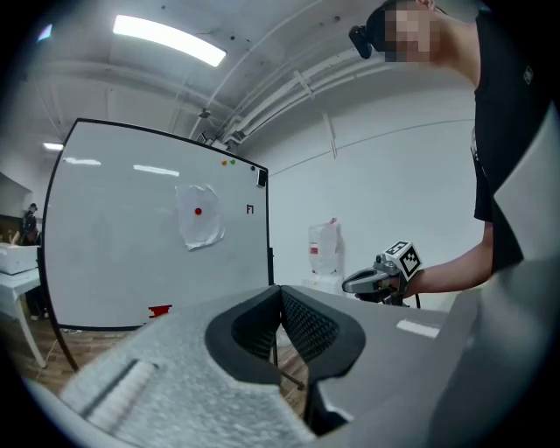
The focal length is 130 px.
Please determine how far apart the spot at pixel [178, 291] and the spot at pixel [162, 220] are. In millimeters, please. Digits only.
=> 334
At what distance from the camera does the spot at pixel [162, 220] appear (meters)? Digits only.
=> 0.469
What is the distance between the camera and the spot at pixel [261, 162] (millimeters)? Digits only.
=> 2235
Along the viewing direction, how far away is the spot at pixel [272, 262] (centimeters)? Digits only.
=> 90.4
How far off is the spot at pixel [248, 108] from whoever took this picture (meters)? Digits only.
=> 1.752
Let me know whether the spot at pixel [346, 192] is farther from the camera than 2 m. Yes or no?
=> no
